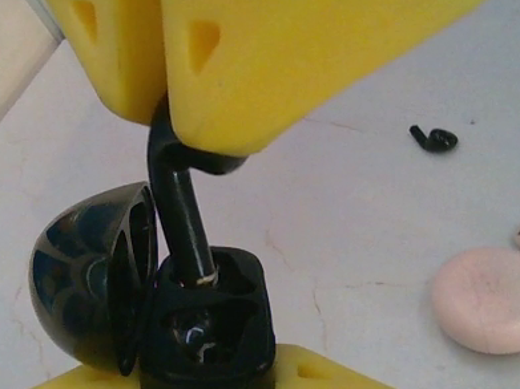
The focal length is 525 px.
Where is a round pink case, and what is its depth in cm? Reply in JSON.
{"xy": [495, 299], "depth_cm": 21.9}
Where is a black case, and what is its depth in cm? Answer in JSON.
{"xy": [206, 331], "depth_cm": 7.9}
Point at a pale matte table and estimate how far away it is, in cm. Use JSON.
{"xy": [350, 211], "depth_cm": 31.1}
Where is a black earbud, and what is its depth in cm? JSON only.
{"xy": [180, 199], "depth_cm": 7.9}
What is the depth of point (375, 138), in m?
0.34
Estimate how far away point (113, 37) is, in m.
0.07
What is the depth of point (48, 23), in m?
0.82
